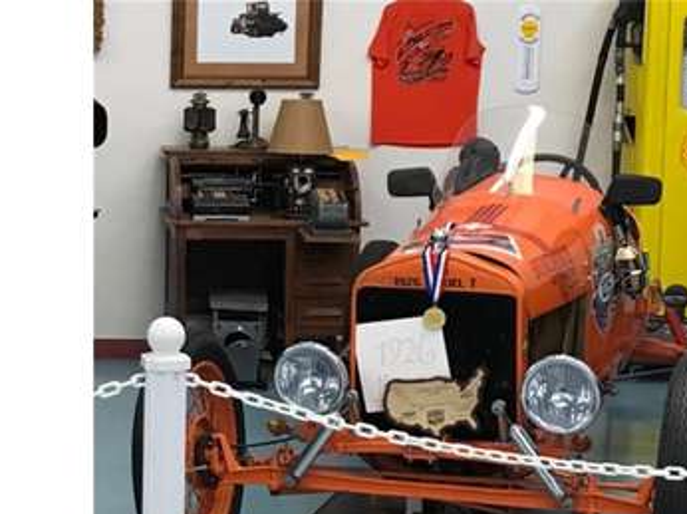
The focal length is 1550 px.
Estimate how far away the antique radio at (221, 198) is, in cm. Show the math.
Edge pixels: (188, 196), (252, 196)
True span: about 29.2 cm
Span in the image = 252 - 188 = 64 px
Distance from the camera = focal length * true span / span in the image = 1550 * 29.2 / 64 = 707.2 cm
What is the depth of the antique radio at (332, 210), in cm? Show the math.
Edge pixels: (330, 186), (330, 229)
True span: about 18.9 cm
Span in the image = 229 - 186 = 43 px
Distance from the camera = focal length * true span / span in the image = 1550 * 18.9 / 43 = 681.3 cm
